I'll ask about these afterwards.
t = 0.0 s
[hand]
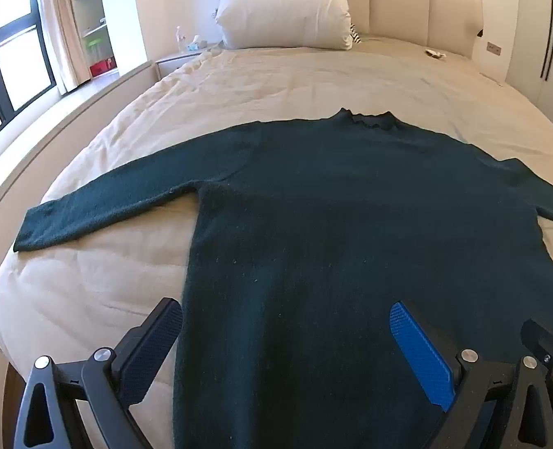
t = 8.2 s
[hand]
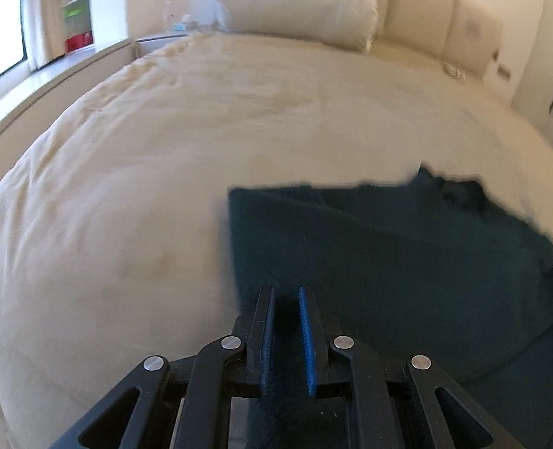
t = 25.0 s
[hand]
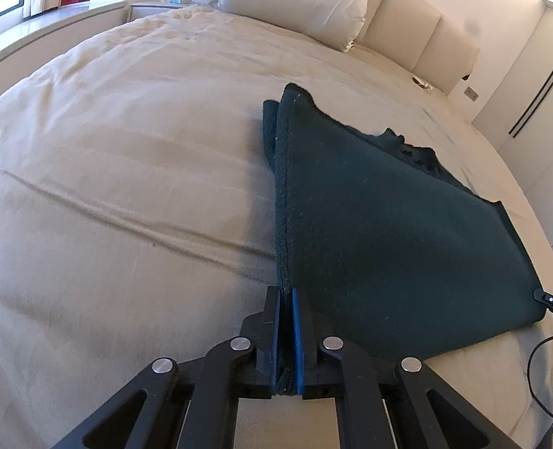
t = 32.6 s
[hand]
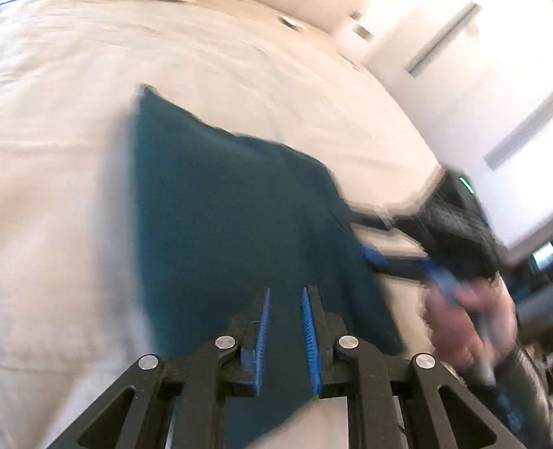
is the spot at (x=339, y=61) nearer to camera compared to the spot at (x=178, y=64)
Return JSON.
{"estimate": false}
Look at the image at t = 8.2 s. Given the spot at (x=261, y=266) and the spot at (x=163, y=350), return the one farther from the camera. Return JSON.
{"estimate": "spot at (x=261, y=266)"}
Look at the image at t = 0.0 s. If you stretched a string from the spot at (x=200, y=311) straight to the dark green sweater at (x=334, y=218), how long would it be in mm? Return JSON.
{"estimate_mm": 169}
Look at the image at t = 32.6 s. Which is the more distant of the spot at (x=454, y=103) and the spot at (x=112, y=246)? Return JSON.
{"estimate": "spot at (x=454, y=103)"}
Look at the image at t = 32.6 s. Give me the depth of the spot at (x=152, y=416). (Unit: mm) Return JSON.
{"estimate_mm": 49}
